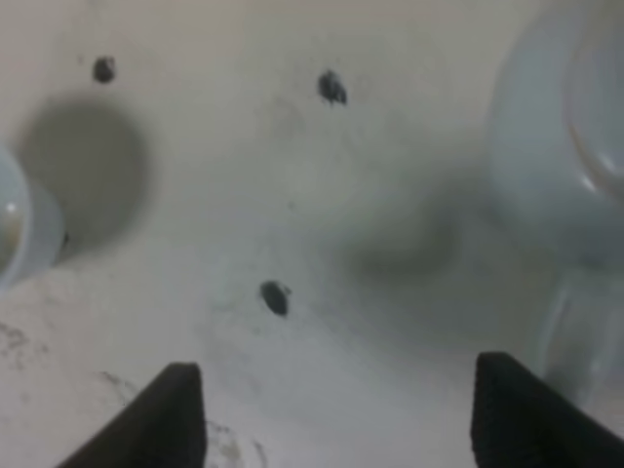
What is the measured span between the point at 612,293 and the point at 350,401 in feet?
0.28

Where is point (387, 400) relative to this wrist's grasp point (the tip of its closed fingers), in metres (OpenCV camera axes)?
(0.020, 0.020, 0.064)

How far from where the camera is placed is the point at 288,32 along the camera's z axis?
0.653 feet

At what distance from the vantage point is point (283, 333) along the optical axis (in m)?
0.19

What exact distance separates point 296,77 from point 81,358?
0.12 meters

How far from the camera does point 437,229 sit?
0.18 m

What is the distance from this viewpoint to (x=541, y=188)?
178mm

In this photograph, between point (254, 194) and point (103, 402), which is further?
point (254, 194)

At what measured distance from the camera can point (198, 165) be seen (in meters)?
0.20

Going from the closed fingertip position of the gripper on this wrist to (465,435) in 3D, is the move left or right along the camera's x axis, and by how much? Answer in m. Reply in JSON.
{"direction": "right", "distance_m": 0.042}

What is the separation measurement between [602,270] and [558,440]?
9.7 cm

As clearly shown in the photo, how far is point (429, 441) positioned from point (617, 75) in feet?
0.41

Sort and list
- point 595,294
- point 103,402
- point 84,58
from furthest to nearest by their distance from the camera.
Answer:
1. point 84,58
2. point 595,294
3. point 103,402

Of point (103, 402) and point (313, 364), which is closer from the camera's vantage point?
point (103, 402)

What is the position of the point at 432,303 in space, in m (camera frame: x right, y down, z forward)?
(0.038, 0.020, 0.184)

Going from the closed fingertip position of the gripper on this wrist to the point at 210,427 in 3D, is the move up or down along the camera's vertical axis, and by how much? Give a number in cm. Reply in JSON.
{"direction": "down", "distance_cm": 3.1}

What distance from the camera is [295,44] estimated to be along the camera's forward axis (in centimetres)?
19.8

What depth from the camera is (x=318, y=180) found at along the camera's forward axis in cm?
19.3

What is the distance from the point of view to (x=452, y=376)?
0.18 m

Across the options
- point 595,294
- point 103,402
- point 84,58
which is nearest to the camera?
point 103,402

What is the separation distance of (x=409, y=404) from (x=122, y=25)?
0.530ft

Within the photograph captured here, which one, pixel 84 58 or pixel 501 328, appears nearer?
pixel 501 328

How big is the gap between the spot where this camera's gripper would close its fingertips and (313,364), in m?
0.07

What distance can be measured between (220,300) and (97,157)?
0.07 meters

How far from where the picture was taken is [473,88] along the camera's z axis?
0.610ft

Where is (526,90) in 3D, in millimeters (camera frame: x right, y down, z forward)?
(66, -46, 183)

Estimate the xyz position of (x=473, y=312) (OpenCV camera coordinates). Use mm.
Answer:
(50, 23, 181)
